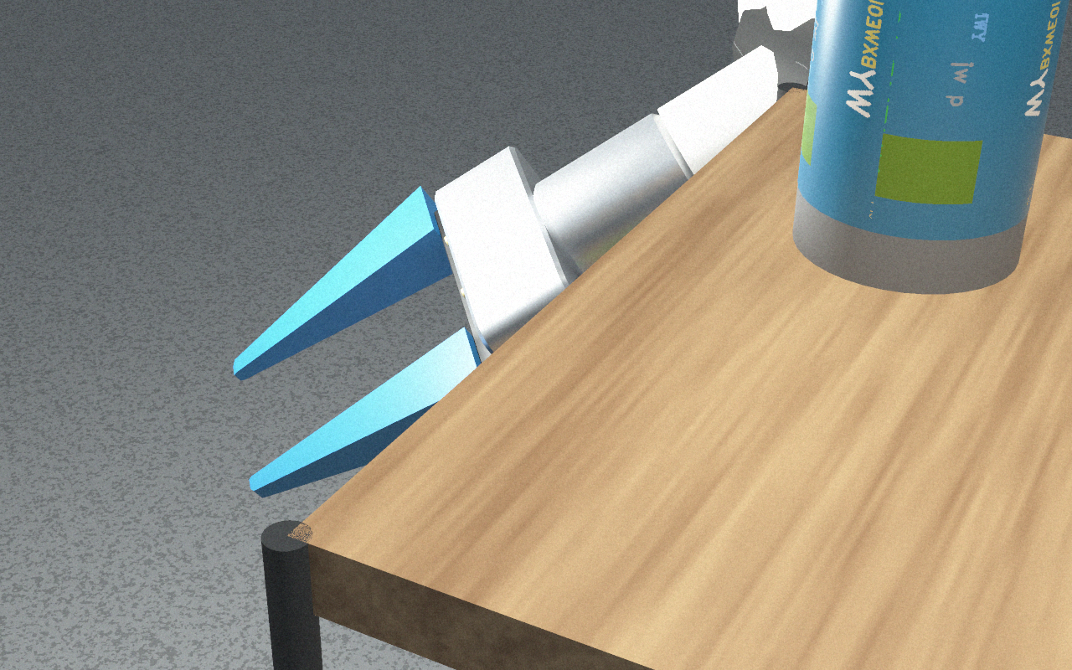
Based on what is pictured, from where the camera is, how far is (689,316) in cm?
36.4

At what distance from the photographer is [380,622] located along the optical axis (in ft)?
0.93

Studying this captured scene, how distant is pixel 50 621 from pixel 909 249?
760 millimetres

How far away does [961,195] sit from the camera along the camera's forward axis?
0.36 m

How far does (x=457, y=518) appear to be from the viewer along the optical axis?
291 mm

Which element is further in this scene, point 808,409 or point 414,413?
point 414,413

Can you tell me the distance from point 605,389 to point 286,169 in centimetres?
133.5

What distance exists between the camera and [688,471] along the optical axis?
30.7 cm

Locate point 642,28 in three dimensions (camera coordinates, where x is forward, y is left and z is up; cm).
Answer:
(206.4, -14.7, 42.2)

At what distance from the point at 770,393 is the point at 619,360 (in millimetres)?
36

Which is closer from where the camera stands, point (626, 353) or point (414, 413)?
point (626, 353)

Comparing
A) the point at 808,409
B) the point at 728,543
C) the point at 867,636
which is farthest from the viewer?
the point at 808,409

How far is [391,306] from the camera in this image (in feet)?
4.45

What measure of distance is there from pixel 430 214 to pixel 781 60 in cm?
16.9

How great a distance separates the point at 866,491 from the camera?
301 millimetres

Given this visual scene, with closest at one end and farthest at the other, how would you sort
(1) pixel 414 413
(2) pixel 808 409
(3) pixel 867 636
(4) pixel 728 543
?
(3) pixel 867 636 < (4) pixel 728 543 < (2) pixel 808 409 < (1) pixel 414 413

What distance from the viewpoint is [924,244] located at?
14.51 inches

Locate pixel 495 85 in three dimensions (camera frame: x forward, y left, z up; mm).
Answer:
(1860, 50, 310)

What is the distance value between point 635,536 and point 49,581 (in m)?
0.81

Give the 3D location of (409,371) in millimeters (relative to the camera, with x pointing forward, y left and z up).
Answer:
(605, 51, -15)

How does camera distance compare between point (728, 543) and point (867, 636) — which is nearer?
point (867, 636)

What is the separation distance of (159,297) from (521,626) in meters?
1.15

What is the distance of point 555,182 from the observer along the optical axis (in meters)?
0.61
